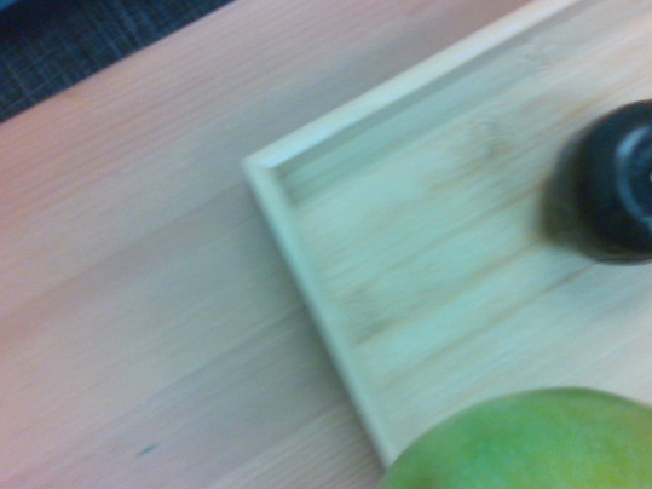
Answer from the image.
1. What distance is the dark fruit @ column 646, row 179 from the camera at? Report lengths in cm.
24.7 centimetres.
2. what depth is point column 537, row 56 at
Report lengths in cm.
28.1 centimetres.
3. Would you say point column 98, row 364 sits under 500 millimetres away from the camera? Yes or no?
Yes.
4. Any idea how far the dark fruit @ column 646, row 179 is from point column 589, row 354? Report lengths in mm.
75 millimetres.
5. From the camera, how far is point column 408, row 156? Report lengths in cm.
28.2 centimetres.
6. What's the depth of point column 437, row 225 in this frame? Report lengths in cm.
28.1 centimetres.
